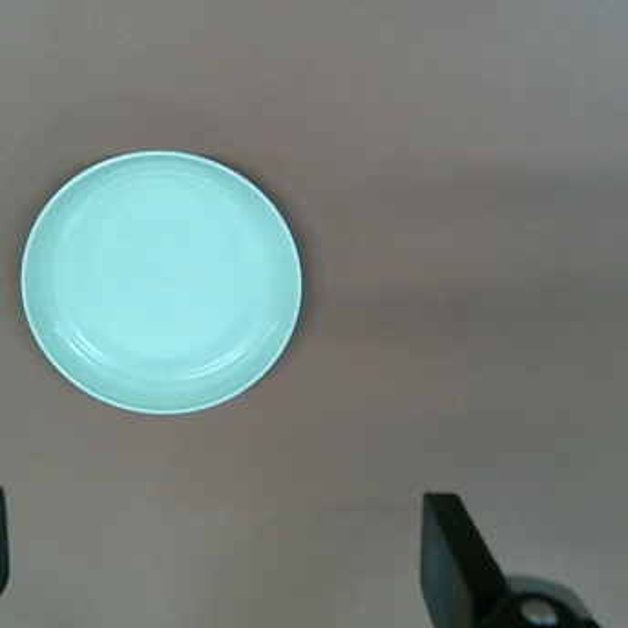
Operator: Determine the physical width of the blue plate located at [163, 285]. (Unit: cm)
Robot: 19.6
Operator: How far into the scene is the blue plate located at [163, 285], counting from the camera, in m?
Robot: 0.523
